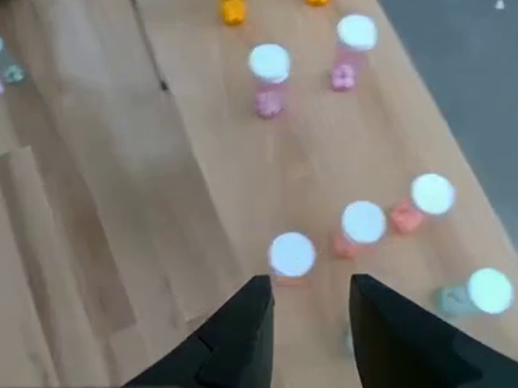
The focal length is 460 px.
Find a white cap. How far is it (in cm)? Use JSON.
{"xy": [292, 251], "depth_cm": 26.8}
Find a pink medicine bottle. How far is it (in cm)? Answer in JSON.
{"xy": [268, 60], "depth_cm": 30.4}
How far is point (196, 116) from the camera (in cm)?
35.8
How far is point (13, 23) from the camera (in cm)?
54.3
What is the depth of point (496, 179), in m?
1.424
